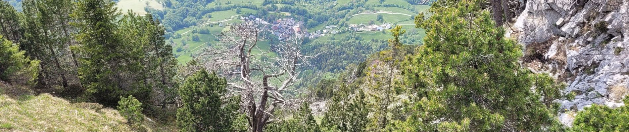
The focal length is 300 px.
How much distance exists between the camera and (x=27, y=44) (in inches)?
784

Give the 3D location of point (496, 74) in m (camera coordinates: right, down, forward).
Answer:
(4.48, 0.22, 7.39)

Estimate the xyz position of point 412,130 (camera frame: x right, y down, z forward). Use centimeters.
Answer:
(253, 167, 773)

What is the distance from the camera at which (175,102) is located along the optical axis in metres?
21.0

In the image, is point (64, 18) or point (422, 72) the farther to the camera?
point (64, 18)

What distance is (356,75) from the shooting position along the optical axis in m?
64.5

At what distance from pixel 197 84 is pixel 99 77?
316 inches

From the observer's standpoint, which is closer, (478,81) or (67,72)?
(478,81)

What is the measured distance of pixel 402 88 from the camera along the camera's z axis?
9.36 m

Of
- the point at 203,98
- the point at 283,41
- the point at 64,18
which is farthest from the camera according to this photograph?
the point at 64,18

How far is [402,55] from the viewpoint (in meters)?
15.3

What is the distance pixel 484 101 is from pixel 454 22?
2.27 meters

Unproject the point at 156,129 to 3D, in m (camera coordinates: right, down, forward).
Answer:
(-8.64, 3.51, 16.39)

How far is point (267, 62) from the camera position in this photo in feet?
41.2

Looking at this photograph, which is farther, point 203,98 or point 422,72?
point 203,98

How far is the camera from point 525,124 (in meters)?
7.71

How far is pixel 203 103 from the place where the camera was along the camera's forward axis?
1215 cm

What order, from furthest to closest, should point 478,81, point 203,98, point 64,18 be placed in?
point 64,18 → point 203,98 → point 478,81

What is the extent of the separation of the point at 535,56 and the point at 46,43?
29.2m

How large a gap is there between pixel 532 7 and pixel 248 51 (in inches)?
565

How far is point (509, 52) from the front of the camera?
22.9 feet

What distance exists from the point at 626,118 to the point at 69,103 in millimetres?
22411

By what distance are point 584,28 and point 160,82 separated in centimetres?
2262
